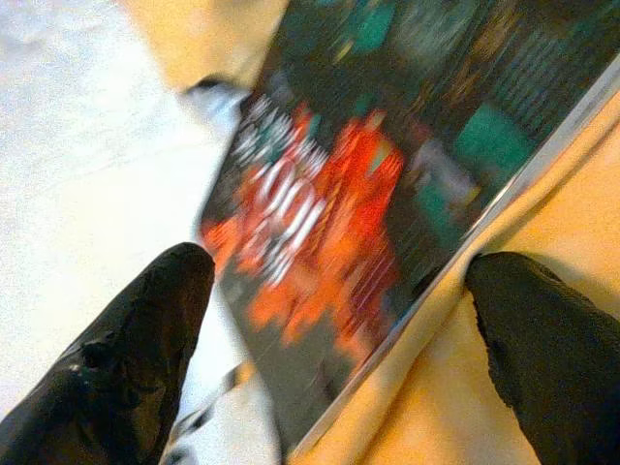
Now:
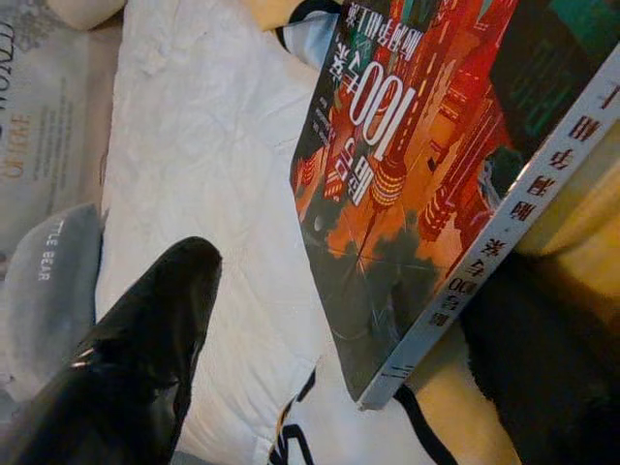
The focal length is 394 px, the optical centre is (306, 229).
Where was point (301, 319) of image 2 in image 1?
hidden
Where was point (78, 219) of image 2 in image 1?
out of view
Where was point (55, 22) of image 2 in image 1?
out of view
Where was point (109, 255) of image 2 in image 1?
out of view
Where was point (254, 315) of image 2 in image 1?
hidden
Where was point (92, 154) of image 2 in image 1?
out of view
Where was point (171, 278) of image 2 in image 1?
on the gripper
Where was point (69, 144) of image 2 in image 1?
out of view
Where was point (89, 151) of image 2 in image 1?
out of view
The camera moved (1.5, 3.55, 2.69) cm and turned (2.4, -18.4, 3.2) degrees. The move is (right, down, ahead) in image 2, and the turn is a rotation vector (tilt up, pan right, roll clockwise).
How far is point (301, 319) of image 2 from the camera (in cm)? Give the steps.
Match in image 1: hidden, so can't triangulate
Depth ≈ 21.5 cm
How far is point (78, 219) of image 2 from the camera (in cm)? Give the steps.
Match in image 1: out of view, so can't triangulate
Depth ≈ 85.2 cm
